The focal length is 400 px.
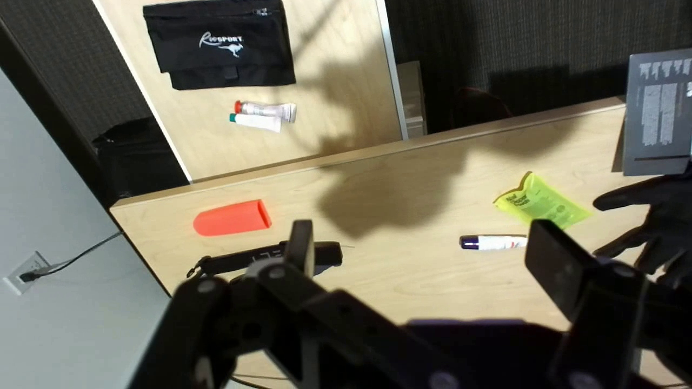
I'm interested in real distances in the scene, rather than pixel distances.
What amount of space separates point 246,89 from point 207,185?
0.455 feet

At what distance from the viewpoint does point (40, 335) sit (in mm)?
1176

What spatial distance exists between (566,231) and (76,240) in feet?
4.841

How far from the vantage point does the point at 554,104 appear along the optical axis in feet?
3.908

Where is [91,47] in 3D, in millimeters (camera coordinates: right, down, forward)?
(-792, -459, 1226)

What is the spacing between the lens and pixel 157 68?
525 millimetres

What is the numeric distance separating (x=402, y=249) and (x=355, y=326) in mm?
475

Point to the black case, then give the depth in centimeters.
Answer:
(224, 46), 48.7 centimeters

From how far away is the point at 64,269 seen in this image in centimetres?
128.7

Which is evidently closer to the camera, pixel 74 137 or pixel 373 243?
pixel 373 243

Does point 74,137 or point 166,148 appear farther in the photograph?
point 74,137

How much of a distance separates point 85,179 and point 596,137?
155.8cm

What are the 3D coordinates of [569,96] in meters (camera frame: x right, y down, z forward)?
(0.653, -0.294, 1.175)

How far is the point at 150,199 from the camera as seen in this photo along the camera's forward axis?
55.5cm

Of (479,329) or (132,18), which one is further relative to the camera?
(132,18)

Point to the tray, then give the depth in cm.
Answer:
[188,135], 57.5 cm

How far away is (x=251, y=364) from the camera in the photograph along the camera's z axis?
0.770 meters

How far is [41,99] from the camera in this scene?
1.305 meters

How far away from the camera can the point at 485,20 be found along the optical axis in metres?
1.083
